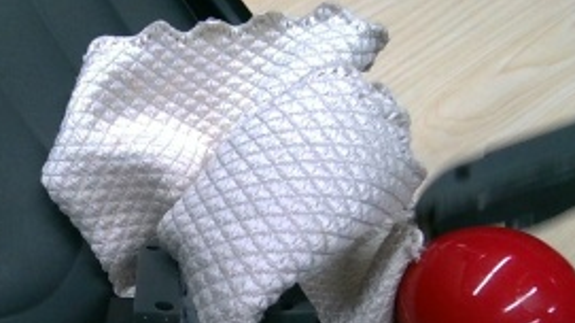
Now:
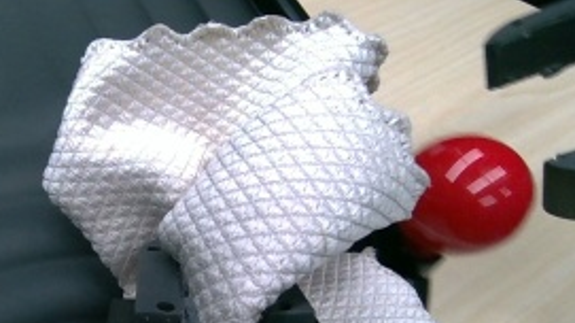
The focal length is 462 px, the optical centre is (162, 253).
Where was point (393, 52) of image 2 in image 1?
[383, 31]
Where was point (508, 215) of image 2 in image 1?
moved
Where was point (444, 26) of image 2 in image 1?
out of view
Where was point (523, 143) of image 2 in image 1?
[531, 129]
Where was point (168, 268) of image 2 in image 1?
on the gripper
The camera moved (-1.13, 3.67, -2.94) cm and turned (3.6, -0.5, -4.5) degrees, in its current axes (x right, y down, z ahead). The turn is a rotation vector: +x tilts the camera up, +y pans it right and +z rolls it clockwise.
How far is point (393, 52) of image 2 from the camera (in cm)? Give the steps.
In image 1: (383, 31)
Lens distortion: small
Without the rotation = (383, 31) rotated by (-3.6, 0.5, 4.5) degrees = (397, 82)
Shift in y = 82 - 52 = 30 px
Pixels from centre = 82 - 253 = -171 px
Depth = (focal length · move down - pixels from centre · move ahead) / shift = (462 · 3.67 - (-171) · (-2.94)) / 30 = (1695.54 - 502.74) / 30 = 1192.8 / 30 = 39.8 cm
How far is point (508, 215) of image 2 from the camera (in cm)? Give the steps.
In image 1: it moved, so can't triangulate
Depth by eye ≈ 11.2 cm
